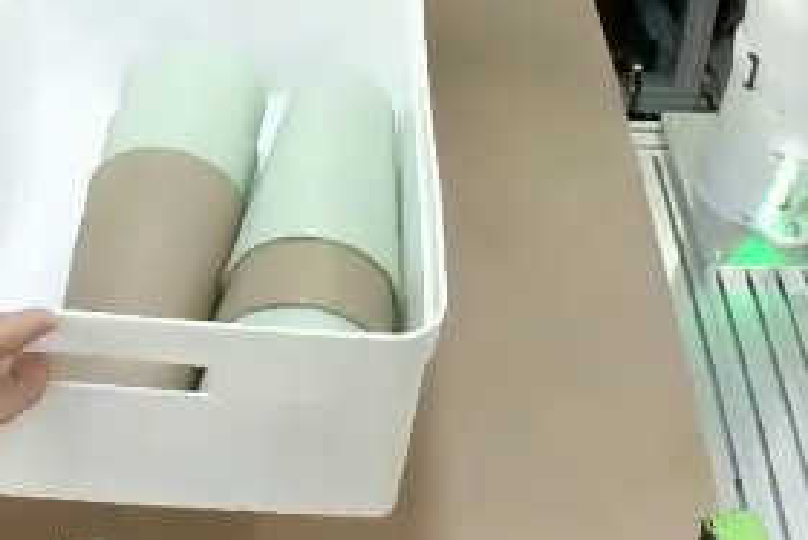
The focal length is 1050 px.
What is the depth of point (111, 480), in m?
0.440
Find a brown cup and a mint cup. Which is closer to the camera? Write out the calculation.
Brown cup: pixel (321, 275), depth ≈ 45.0 cm
Mint cup: pixel (330, 183), depth ≈ 50.3 cm
Depths: 45.0 < 50.3
Answer: brown cup
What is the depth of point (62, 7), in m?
0.647
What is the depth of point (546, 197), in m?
0.800
